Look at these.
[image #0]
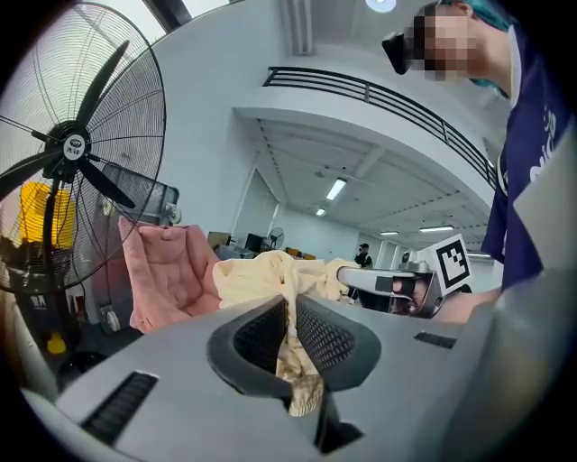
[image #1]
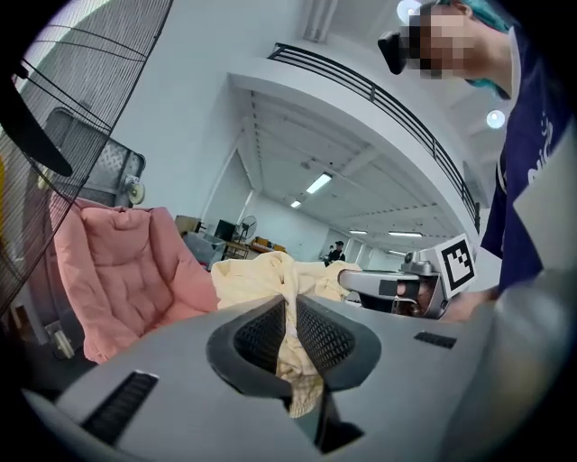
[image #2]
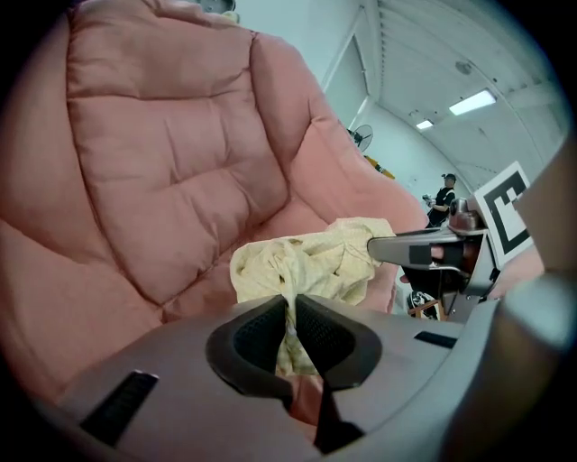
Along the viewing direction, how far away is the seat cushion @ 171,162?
It's roughly 0.15 m from the lens.
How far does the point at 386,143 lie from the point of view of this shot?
Looks like 3.53 m.
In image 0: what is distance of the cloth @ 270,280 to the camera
Estimated at 0.11 m.
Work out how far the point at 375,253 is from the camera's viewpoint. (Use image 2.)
0.15 m or so.
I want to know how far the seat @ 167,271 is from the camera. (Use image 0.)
Depth: 0.66 m.
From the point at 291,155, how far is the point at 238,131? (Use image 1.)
I'd say 1.26 m.
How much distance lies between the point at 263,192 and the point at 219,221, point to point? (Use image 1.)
About 2.42 m.
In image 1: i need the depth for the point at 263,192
4.93 m, roughly.
